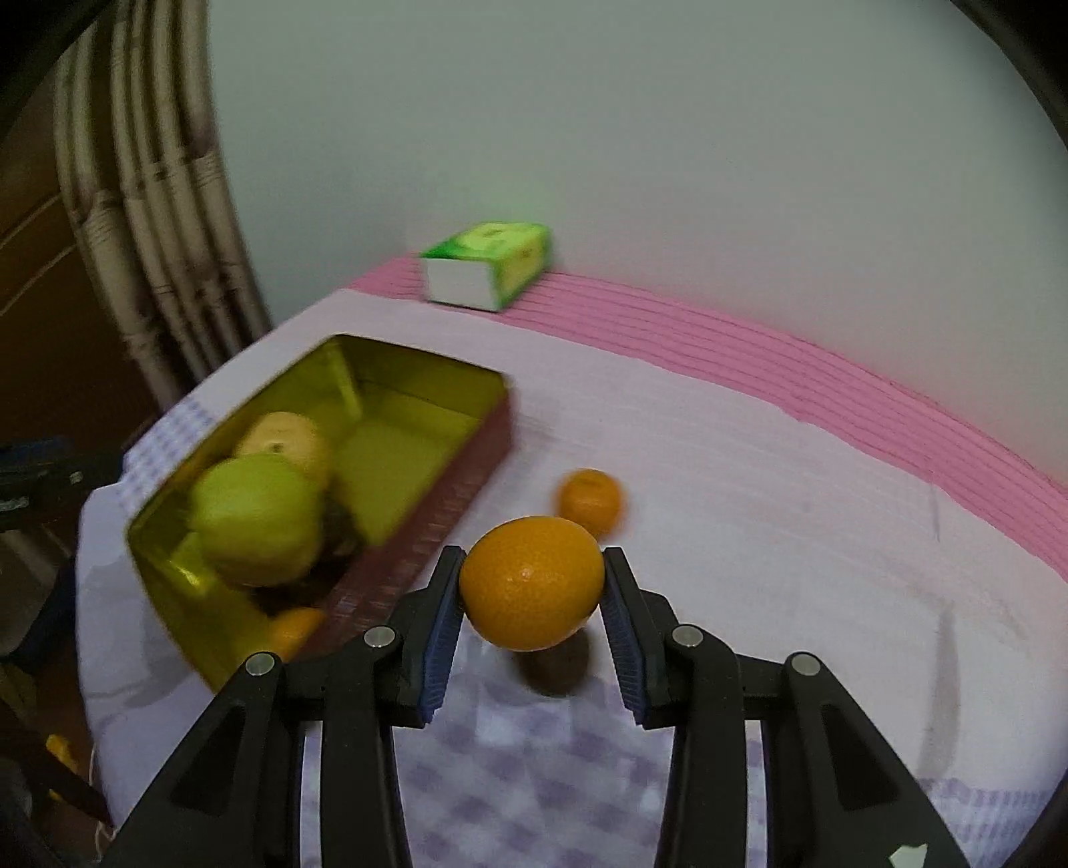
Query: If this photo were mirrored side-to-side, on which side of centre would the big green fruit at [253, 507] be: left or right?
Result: Right.
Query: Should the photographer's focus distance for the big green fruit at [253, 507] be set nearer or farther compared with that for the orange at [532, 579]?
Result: Farther.
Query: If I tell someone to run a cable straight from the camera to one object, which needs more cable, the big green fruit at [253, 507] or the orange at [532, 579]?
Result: The big green fruit.
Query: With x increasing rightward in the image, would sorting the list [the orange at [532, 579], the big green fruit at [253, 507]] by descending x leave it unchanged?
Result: Yes.
